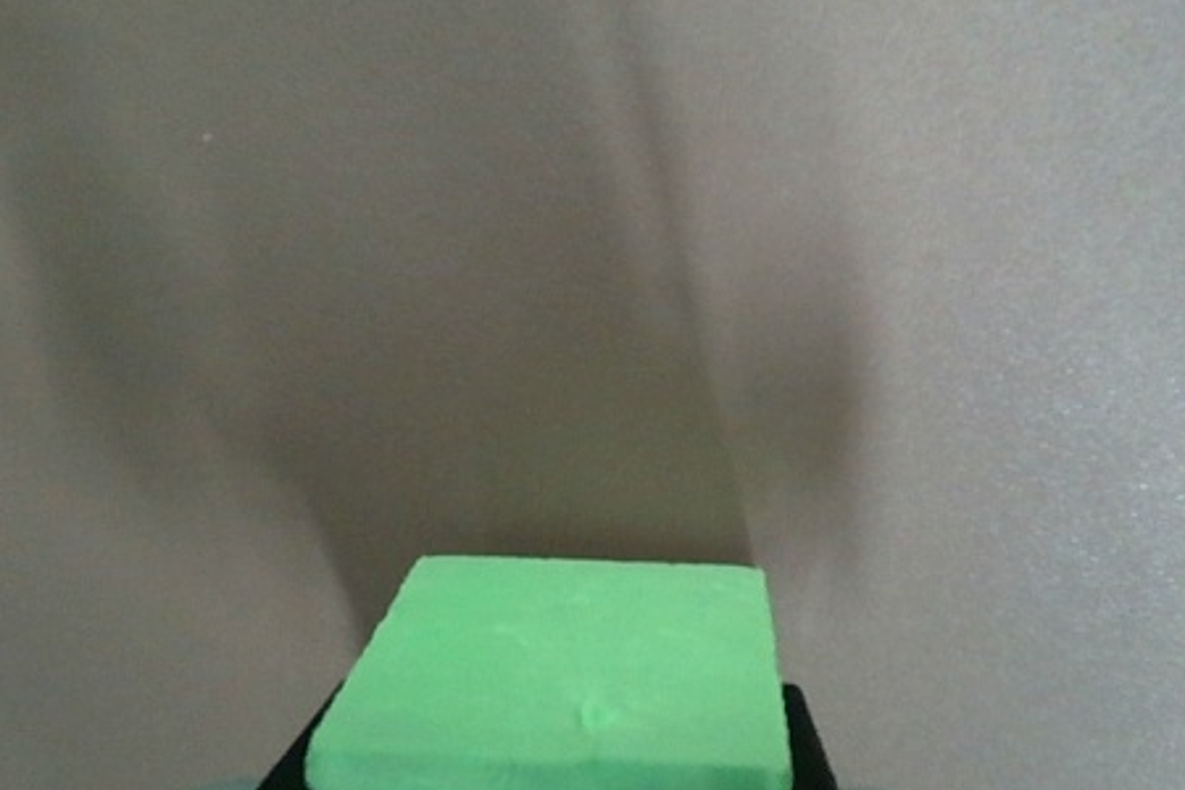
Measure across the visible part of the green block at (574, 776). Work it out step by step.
Physical size ≈ 5.7 cm
Edges: (306, 776), (791, 776)
Apparent size = 791 − 306 = 485 px
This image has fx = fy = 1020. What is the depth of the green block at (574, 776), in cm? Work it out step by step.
Distance from the camera = focal length × physical size / apparent size = 1020 × 5.7 / 485 = 12.0 cm
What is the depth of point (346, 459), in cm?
18.9
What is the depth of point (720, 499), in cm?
17.7
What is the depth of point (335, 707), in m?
0.13
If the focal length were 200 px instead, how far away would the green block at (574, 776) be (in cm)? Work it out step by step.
Distance from the camera = focal length × physical size / apparent size = 200 × 5.7 / 485 = 2.4 cm
